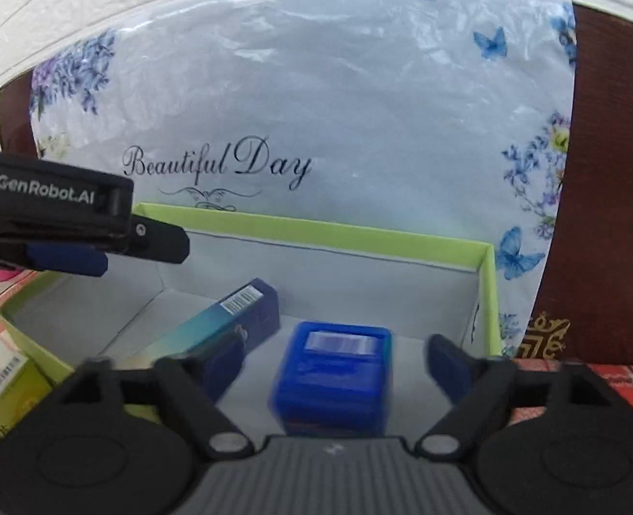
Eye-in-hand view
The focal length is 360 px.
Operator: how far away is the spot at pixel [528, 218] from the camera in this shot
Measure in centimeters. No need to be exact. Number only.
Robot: 19
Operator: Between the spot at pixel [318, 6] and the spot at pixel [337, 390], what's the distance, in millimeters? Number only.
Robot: 196
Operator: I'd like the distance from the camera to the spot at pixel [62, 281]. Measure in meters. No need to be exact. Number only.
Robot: 0.21
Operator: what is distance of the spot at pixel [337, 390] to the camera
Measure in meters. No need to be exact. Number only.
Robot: 0.12
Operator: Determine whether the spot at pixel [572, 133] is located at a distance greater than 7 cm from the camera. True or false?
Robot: True
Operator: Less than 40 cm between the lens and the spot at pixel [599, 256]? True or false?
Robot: True
